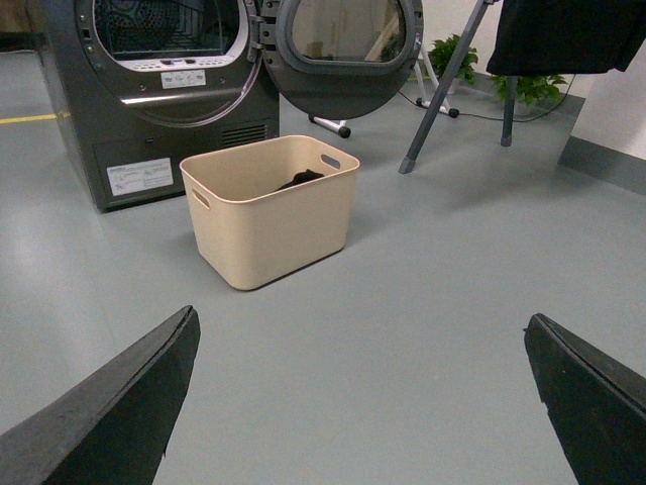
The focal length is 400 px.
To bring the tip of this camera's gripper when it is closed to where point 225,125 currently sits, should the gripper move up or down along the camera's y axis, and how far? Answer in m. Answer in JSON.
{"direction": "up", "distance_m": 0.389}

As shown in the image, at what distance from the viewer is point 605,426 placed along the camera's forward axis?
7.5cm

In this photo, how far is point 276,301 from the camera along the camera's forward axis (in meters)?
0.900

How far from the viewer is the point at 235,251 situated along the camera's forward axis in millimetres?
854

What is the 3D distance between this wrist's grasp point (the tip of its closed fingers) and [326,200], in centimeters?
83.9

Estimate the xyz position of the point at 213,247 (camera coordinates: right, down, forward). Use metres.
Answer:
(-0.246, -0.003, 0.909)

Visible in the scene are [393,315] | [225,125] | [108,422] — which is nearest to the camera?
[108,422]

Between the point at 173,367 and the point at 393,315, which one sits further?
the point at 393,315

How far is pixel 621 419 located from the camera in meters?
0.072

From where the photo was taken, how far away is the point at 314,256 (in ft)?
3.286

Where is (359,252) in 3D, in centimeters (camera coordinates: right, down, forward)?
(10.1, 1.0, 109.7)

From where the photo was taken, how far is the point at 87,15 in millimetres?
932

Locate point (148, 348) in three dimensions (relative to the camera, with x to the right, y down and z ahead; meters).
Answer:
(-0.035, 0.020, 0.081)

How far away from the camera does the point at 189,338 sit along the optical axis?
0.095m

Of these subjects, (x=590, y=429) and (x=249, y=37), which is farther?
(x=249, y=37)

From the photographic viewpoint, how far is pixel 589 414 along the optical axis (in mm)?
79

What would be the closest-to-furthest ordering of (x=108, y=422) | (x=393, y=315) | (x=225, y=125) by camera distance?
(x=108, y=422)
(x=393, y=315)
(x=225, y=125)

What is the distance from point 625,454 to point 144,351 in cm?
9.0

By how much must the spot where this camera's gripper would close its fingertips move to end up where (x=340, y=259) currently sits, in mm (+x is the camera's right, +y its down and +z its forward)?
(37, 10, 958)

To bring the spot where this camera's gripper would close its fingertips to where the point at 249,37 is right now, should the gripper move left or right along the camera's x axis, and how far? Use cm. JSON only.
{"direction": "left", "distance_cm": 21.7}

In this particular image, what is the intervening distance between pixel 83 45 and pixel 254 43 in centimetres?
43.7

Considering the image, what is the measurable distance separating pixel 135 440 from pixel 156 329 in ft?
0.073

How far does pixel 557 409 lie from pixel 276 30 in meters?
1.212

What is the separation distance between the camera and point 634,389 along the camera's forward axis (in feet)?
0.238

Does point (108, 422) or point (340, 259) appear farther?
point (340, 259)

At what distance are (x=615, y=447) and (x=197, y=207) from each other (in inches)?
35.21
